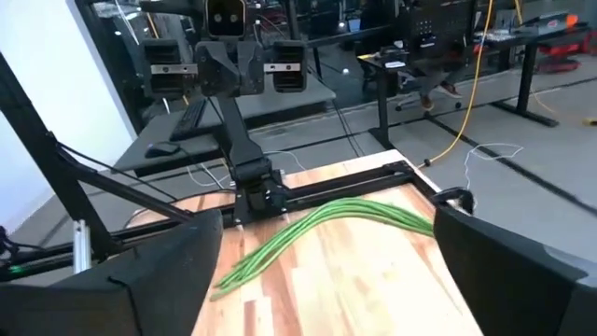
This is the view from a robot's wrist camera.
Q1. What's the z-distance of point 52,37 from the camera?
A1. 2.65 metres

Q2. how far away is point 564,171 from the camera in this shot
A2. 2.06 metres

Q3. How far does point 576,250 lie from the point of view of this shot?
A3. 1.50 metres

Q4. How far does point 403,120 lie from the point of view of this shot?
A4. 3.31 metres

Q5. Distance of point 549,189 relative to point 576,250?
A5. 0.56 metres

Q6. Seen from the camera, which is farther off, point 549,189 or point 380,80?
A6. point 380,80

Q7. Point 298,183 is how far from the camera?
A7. 0.81 metres

